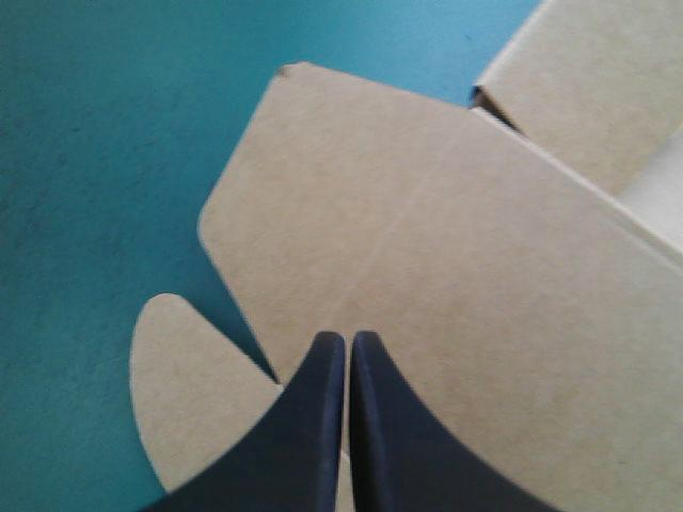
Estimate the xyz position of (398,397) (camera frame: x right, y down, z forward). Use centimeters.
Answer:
(1.0, 2.8, 8.9)

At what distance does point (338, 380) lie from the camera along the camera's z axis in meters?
0.097

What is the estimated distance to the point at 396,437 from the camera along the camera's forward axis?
7.7cm

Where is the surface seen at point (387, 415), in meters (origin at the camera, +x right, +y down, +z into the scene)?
(0.008, 0.029, 0.084)

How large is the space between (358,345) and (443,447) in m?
0.037

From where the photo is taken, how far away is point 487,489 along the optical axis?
0.064 metres

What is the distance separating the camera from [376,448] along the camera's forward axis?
7.5 cm

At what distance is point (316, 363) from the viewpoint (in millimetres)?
101

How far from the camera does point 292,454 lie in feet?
0.236

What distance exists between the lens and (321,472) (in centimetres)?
6.8

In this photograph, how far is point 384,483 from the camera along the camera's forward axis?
0.065m

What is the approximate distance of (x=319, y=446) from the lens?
75 millimetres

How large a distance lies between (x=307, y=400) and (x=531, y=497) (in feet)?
0.124

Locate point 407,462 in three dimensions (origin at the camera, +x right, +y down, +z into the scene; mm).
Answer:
(9, 31, 70)
